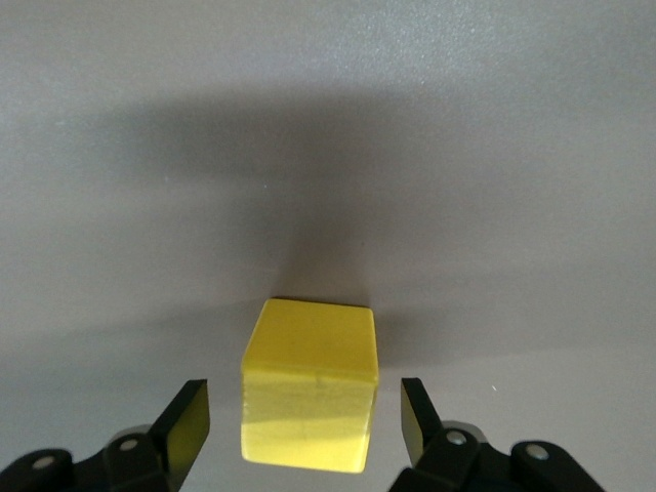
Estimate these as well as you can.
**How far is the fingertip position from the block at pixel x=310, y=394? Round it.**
2 centimeters in a straight line.

